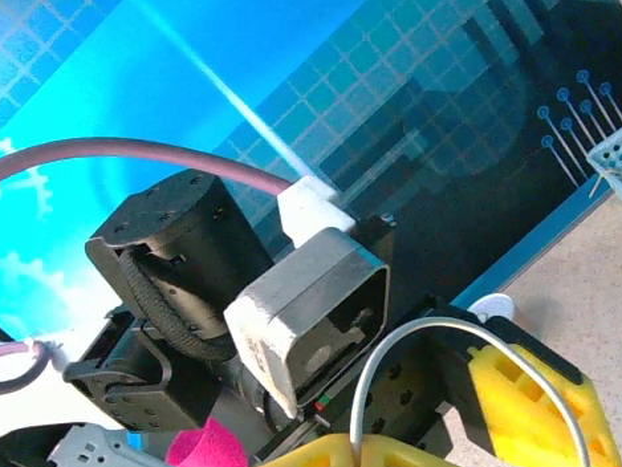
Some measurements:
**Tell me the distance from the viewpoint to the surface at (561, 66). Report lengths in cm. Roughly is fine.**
The camera is 72 cm from the surface at (561, 66).

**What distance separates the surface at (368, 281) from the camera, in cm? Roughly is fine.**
It's roughly 15 cm from the lens.

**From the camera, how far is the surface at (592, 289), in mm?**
Approximately 593 mm.

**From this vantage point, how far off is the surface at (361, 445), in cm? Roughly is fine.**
Approximately 8 cm.

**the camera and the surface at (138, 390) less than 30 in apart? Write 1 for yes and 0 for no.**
1

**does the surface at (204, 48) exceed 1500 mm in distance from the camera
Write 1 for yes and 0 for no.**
0

